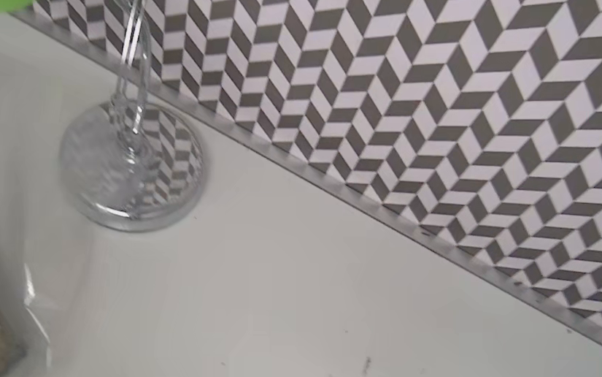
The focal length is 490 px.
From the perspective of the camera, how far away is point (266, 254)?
51.6 cm

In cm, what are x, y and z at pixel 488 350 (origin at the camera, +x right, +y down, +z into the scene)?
(19.8, 16.6, 55.3)

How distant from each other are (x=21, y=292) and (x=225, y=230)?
0.689 feet

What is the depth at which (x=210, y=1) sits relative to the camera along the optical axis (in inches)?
19.92

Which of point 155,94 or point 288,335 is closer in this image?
point 288,335

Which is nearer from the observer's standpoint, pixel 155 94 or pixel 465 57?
pixel 465 57

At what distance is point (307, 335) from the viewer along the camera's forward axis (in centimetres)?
48.0

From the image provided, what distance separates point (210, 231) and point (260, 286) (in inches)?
3.00

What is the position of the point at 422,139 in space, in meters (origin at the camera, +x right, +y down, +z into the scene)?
(0.116, -0.041, 0.530)

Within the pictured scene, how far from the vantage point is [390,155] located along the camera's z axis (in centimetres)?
55.3

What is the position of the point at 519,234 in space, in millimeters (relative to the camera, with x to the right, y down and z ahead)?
(222, 50, 558)

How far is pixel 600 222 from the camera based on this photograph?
522 millimetres

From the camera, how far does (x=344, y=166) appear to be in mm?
583

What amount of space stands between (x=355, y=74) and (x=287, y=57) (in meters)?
0.069

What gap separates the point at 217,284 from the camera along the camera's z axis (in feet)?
1.555

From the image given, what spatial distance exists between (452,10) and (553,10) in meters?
0.070

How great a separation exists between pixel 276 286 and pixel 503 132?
9.71 inches

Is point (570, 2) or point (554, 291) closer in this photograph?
point (570, 2)

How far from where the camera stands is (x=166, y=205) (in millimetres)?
499

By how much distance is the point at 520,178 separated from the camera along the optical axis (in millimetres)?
519

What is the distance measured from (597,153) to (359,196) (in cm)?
22.2
